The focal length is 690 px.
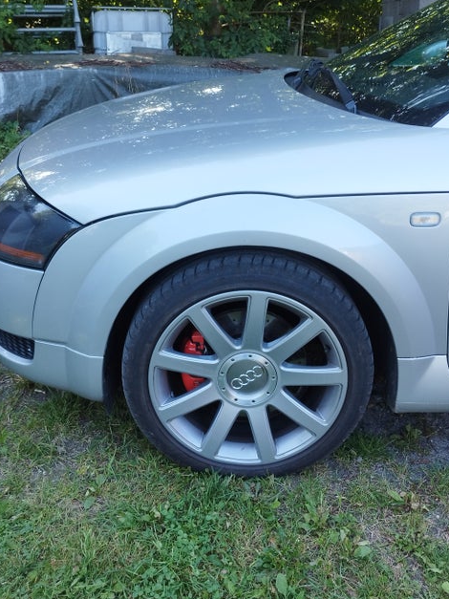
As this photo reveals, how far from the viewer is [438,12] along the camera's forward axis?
290cm

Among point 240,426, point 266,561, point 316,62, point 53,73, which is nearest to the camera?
point 266,561

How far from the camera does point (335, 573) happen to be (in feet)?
6.54

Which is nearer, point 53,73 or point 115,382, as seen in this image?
point 115,382

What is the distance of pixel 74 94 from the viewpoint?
6436 mm

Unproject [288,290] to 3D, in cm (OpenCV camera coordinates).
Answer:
(19, -3, 209)

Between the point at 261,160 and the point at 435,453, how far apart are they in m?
1.26

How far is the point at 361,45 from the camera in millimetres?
3273

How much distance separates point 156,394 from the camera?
222 centimetres

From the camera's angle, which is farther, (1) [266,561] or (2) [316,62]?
(2) [316,62]

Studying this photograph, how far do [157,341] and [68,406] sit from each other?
71cm

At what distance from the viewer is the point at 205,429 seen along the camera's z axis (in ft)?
7.81

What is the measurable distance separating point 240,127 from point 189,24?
7898 mm

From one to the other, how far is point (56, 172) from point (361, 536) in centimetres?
150

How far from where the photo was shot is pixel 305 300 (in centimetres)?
209

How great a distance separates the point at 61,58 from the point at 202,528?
643cm

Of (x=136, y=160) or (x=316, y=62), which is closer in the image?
(x=136, y=160)

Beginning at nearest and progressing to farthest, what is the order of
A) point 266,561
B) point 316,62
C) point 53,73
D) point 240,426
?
point 266,561 < point 240,426 < point 316,62 < point 53,73

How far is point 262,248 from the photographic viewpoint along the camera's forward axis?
6.86ft

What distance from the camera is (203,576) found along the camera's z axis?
1.97 meters

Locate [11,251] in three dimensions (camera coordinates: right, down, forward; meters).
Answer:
(-0.68, -0.15, 2.20)

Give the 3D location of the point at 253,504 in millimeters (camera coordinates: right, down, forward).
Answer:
(93, 658, 2222)

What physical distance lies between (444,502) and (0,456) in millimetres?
1524
